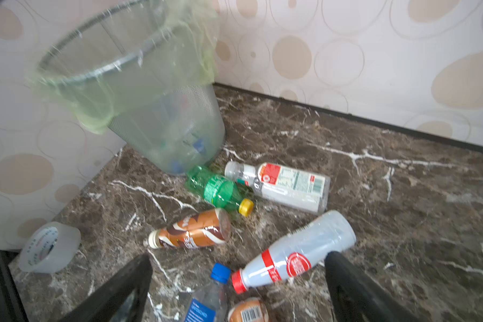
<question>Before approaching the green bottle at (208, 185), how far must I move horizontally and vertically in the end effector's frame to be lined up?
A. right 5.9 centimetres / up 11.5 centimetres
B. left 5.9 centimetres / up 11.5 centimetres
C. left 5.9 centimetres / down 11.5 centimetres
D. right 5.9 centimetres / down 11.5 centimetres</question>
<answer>C.</answer>
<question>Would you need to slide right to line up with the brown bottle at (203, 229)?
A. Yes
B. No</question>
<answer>B.</answer>
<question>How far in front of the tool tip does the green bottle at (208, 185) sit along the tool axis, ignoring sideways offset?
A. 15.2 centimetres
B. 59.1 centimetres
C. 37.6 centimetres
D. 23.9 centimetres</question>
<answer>D.</answer>
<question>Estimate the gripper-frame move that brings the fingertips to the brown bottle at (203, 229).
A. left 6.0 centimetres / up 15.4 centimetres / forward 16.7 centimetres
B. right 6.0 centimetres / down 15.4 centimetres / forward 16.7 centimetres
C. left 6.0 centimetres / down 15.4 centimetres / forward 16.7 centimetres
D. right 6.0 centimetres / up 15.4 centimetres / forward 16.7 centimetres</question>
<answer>C.</answer>
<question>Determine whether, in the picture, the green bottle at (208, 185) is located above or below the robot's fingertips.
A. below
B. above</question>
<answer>B.</answer>
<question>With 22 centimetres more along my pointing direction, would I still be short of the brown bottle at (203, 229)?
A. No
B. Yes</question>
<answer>A.</answer>
